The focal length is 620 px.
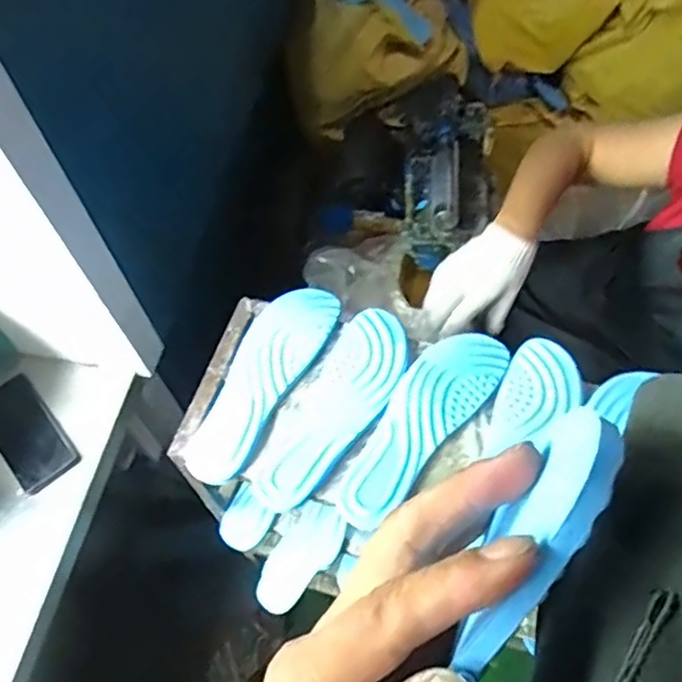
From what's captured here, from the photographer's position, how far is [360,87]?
1.266 m

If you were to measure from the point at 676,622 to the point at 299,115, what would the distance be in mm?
1248

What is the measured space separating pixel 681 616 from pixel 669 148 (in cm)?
89.9

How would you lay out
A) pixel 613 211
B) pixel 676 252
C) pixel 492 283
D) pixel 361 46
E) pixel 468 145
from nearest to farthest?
pixel 492 283 → pixel 676 252 → pixel 468 145 → pixel 361 46 → pixel 613 211

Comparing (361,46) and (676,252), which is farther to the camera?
(361,46)

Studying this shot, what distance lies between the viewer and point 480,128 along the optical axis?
3.437ft

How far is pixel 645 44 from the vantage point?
1.405 metres

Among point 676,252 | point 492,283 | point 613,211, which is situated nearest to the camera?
point 492,283

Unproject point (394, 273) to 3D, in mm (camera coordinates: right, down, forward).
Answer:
(96, -121, 1108)

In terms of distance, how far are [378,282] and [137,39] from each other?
522 millimetres

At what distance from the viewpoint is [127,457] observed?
1.018 m

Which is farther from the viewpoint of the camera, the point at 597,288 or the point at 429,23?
the point at 429,23

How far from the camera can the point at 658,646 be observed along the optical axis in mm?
165

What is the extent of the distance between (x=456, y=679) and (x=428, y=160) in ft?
3.256

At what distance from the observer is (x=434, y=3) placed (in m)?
1.301

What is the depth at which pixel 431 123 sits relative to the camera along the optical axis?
108.3 centimetres

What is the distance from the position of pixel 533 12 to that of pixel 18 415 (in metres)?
1.251

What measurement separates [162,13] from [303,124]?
43.2cm

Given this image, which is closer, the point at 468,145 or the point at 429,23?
the point at 468,145

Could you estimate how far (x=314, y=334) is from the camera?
0.682m

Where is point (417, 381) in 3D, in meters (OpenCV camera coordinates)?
(0.080, 0.043, 0.653)

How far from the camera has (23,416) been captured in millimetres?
831

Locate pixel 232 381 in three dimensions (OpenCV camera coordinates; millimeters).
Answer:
(-116, 43, 665)
